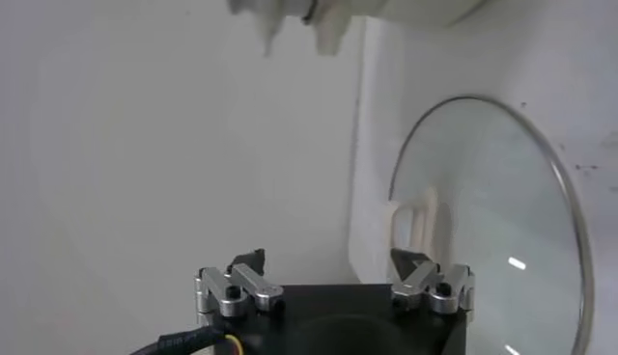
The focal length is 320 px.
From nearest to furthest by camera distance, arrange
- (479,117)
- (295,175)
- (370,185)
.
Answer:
(479,117), (370,185), (295,175)

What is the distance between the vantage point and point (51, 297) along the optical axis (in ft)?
2.151

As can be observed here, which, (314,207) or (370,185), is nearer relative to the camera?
(370,185)

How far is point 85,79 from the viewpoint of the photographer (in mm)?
567

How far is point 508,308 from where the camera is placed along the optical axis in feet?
0.795

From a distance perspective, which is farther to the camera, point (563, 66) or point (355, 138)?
point (355, 138)

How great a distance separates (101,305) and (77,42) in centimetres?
52.1

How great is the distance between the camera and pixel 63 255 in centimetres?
63.8

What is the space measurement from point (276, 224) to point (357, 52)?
38.4cm

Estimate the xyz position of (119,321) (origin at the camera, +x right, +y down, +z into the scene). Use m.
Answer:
(-0.413, 0.302, 0.686)

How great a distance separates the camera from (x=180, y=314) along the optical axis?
700mm

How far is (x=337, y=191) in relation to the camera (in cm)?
68.1

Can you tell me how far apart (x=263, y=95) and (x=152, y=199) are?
30.2 centimetres

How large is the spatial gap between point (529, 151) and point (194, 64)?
550mm

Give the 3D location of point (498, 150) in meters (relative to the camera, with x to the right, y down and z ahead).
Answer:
(0.153, -0.026, 0.256)

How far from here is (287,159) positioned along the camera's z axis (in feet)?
2.135

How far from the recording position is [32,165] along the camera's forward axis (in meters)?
0.591

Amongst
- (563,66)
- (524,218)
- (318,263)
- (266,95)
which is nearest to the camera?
(563,66)

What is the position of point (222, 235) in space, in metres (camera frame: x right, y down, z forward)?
(-0.182, 0.112, 0.670)

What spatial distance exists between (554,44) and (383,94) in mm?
308

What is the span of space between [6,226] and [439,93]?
0.797 m

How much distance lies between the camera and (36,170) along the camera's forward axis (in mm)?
594

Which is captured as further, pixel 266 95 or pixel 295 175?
pixel 295 175
